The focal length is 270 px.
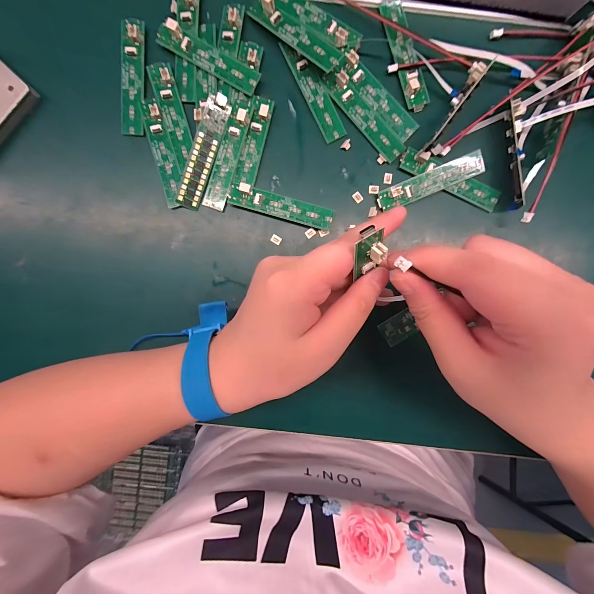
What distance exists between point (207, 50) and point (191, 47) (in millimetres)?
12

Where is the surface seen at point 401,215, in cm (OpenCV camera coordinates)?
(5.6, -4.4, 14.6)

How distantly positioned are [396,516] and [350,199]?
220mm

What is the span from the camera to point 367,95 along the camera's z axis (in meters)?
0.212

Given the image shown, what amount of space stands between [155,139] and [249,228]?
0.323 feet

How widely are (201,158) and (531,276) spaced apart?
0.219 meters

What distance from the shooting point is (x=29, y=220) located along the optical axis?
218 millimetres

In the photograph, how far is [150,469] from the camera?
592mm

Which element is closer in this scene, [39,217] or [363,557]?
[363,557]

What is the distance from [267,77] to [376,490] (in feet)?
1.066

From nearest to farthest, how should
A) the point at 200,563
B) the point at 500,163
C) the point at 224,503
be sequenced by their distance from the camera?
the point at 200,563
the point at 224,503
the point at 500,163

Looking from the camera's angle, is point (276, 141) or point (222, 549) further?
point (276, 141)

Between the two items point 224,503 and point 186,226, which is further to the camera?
point 186,226

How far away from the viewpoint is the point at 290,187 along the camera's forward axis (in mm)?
221

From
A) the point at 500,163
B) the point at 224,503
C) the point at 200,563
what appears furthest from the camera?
the point at 500,163

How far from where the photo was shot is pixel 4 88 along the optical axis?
20.2 centimetres

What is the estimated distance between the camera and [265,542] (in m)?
0.153

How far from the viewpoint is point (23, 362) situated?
23.0 cm

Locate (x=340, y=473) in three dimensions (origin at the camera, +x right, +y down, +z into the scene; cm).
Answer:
(3.4, 13.6, 20.9)

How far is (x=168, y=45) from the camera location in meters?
0.207

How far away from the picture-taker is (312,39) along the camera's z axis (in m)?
0.199

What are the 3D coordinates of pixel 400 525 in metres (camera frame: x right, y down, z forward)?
(0.061, 0.135, 0.160)

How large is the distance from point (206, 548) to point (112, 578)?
45 mm
